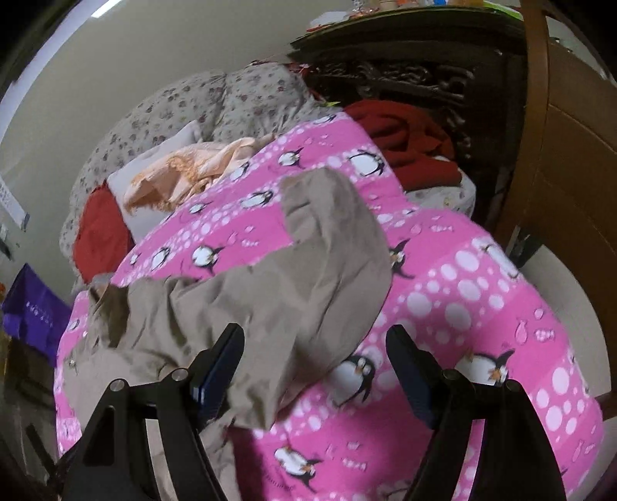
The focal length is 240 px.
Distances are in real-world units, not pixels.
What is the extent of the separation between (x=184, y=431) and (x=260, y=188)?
1.143 feet

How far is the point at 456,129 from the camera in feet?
1.25

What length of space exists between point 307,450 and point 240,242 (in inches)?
9.77

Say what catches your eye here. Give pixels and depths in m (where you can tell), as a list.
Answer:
- red blanket (405, 143): 0.378 m
- wooden panel (571, 174)

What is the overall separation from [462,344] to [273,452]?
19.9 centimetres

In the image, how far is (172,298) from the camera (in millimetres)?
227

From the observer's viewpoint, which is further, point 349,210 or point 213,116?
point 213,116

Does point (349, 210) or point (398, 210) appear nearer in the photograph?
point (349, 210)

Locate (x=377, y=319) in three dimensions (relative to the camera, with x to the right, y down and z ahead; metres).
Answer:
(0.054, 0.046, 0.188)

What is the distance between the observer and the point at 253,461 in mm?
175

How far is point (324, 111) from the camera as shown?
0.72m

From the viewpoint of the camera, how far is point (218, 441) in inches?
6.19

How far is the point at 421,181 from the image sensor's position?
344mm

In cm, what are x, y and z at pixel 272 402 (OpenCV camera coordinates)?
(-3.0, 10.2, 15.0)

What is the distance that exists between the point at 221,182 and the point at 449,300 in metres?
0.44

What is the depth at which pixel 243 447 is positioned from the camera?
186mm

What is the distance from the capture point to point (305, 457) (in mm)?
165
